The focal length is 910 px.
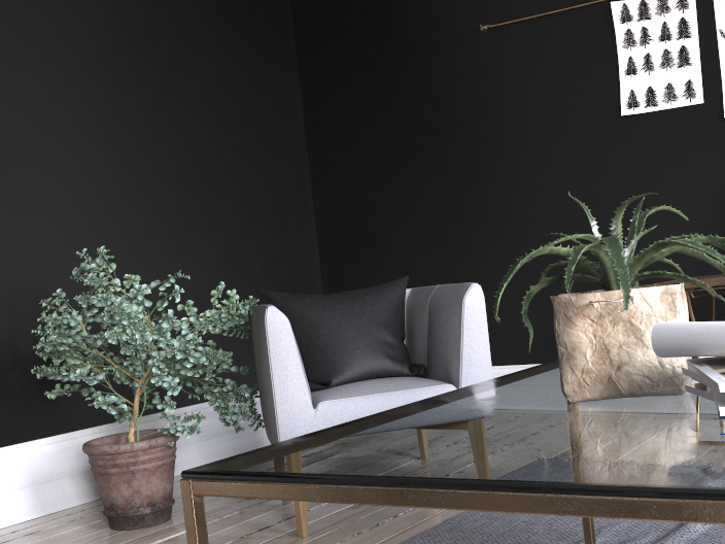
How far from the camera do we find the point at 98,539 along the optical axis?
3.39m

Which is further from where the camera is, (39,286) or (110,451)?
(39,286)

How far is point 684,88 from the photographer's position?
4356 millimetres

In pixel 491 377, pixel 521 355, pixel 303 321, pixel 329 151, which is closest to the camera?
pixel 491 377

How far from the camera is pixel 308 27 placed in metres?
5.69

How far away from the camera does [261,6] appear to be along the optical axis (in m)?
5.53

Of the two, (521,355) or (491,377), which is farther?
(521,355)

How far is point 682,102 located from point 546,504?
3755 millimetres

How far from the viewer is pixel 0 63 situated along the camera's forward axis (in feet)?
13.4

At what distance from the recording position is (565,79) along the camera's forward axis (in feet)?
15.5

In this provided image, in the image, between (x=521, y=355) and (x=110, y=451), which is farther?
(x=521, y=355)

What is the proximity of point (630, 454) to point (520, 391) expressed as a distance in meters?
0.76

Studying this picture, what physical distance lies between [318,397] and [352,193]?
8.15 ft

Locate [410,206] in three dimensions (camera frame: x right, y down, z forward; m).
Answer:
(0.28, -0.38, 5.30)

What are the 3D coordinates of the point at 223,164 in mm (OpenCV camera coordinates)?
(-772, -599, 5131)

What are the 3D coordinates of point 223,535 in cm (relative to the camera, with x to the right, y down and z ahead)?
(-50, 94, 324)

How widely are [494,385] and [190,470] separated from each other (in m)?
0.86

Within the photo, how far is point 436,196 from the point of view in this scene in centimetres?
520

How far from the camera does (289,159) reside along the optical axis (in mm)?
5593

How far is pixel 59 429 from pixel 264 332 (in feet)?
4.93

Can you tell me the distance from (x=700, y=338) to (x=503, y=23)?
3863 mm

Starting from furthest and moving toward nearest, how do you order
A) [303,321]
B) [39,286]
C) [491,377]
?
1. [39,286]
2. [303,321]
3. [491,377]

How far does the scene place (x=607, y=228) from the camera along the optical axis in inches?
182
